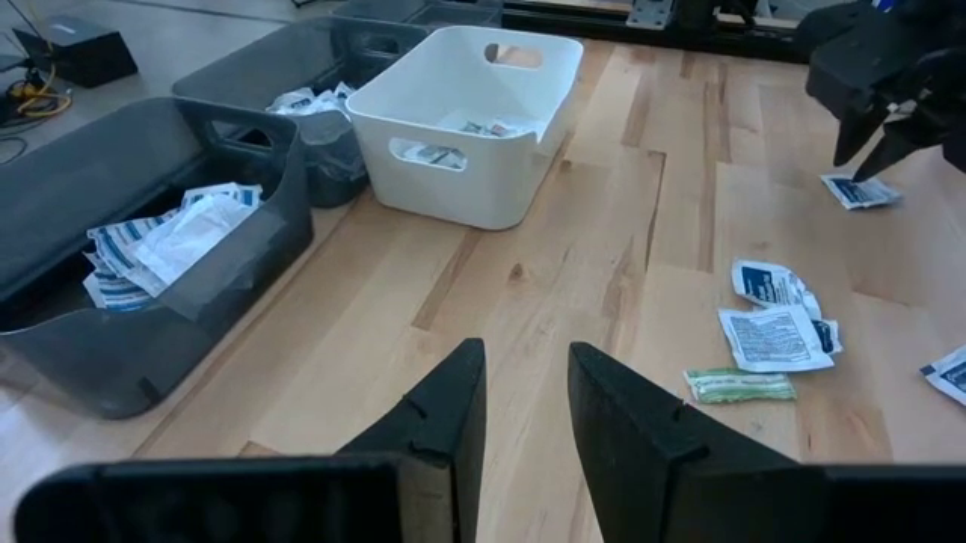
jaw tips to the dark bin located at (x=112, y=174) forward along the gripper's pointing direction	23.6 centimeters
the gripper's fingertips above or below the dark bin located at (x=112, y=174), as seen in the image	below
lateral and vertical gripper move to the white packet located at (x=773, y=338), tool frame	15.9 centimeters right, then 7.8 centimeters down
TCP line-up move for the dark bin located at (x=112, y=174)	26.7 centimeters left, then 0.8 centimeters up
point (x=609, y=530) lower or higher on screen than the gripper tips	lower
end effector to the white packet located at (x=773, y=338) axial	16.2 centimeters
